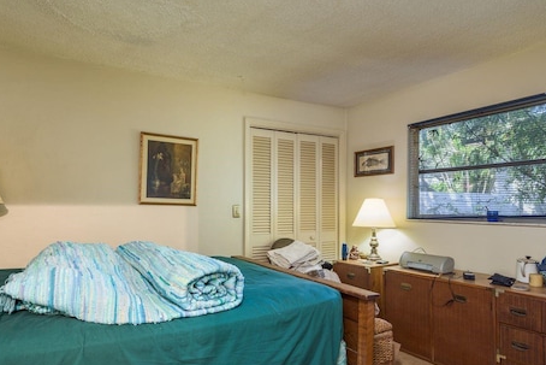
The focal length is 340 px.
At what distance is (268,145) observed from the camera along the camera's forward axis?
3.60 m

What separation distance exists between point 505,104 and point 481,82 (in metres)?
0.28

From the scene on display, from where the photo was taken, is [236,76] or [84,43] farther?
[236,76]

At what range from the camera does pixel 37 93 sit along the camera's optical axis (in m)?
2.55

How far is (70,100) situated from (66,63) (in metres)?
0.29

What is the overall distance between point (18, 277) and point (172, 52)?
1.93m

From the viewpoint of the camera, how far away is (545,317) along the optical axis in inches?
83.4

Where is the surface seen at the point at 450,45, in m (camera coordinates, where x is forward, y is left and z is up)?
(2.61, -1.27, 0.98)

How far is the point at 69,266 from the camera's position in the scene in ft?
4.32

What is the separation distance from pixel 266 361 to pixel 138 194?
2.03 meters

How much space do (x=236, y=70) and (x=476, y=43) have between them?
1.81 metres

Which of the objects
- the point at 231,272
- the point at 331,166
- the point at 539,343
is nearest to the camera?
the point at 231,272

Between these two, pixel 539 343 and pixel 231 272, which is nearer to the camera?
pixel 231 272

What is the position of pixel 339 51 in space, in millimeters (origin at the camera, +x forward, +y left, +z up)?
(2666, -490, 972)

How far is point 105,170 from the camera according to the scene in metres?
2.76

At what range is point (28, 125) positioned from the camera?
2.51 metres

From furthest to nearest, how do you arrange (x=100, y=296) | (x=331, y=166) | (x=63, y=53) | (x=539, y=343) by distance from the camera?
1. (x=331, y=166)
2. (x=63, y=53)
3. (x=539, y=343)
4. (x=100, y=296)

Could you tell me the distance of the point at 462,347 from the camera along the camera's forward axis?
8.17 feet

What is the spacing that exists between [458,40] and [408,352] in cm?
243

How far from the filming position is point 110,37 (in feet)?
7.78

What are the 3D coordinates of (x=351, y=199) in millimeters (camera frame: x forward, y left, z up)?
(4045, -906, -206)

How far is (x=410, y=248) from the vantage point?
10.9 ft

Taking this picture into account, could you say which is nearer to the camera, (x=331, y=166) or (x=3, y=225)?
(x=3, y=225)
